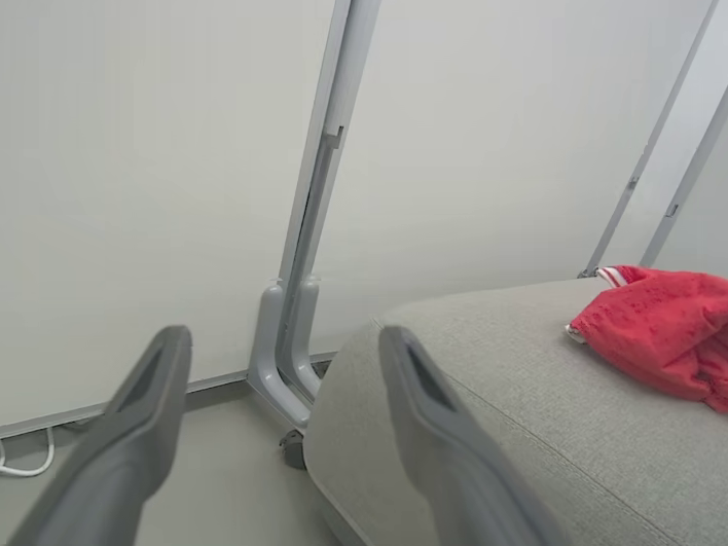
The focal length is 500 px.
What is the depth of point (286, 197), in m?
0.751
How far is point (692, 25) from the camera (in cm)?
114.4
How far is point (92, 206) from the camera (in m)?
0.586
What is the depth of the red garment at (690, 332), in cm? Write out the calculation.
True size ~ 11.2 cm
Endpoints: (670, 393), (710, 276)
Size in the image = sqrt((710 - 670)**2 + (393 - 276)**2) = 124 px
Depth = focal length * true size / size in the image = 500 * 11.2 / 124 = 45.2 cm
